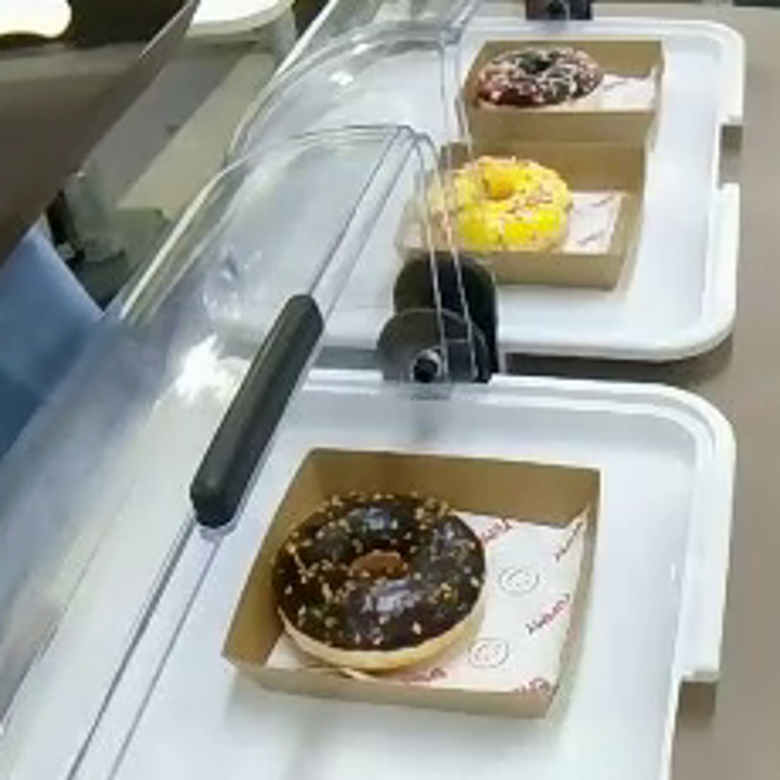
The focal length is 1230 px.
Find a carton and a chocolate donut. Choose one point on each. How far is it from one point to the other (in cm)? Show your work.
Carton: pixel (540, 493), depth ≈ 58.3 cm
Chocolate donut: pixel (381, 568), depth ≈ 54.5 cm
Offset in the image plane ≈ 8.1 cm
Depth offset = 58.3 − 54.5 = 3.8 cm
Straight-line distance = √(offset in the image plane² + depth offset²) = √(8.1² + 3.8²) = 8.9 cm
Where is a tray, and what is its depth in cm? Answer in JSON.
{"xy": [669, 313], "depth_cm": 71.7}
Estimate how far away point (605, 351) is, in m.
0.68
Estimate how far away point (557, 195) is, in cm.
75.7
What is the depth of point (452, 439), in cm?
63.6
